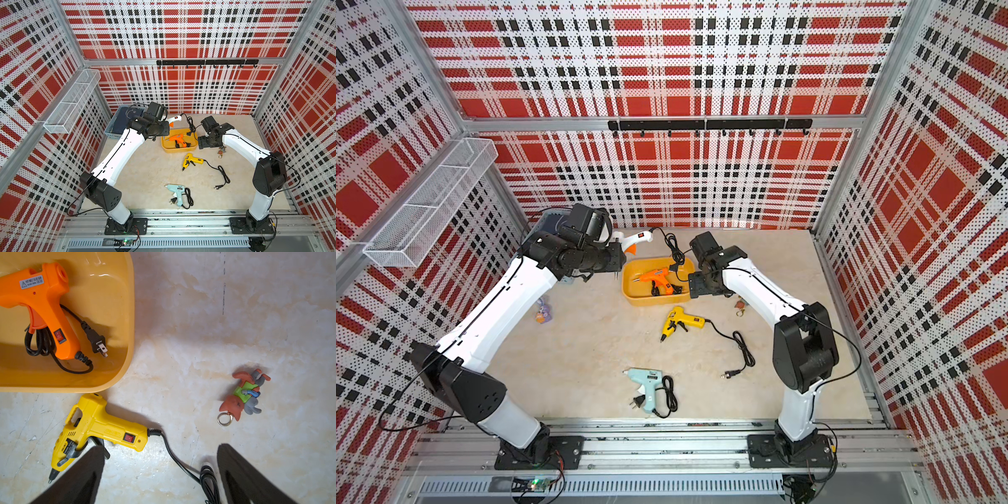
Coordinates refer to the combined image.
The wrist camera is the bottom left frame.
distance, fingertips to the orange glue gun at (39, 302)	212 millimeters
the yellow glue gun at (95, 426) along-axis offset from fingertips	86 millimeters
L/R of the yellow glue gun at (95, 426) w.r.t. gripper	Left
